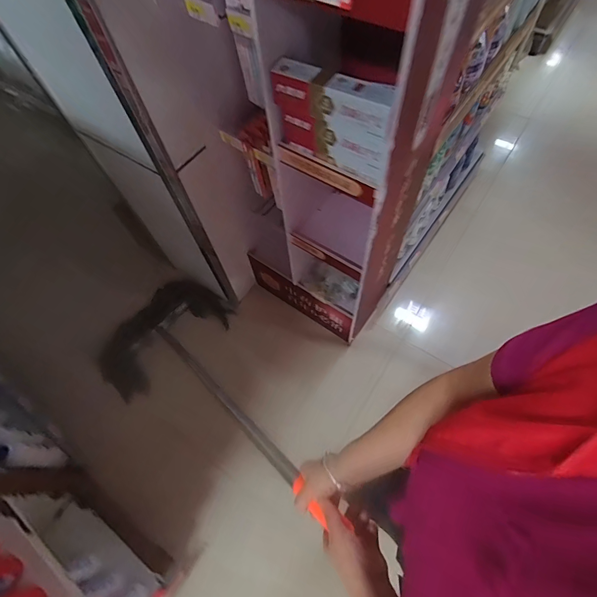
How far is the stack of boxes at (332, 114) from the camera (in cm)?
62.2
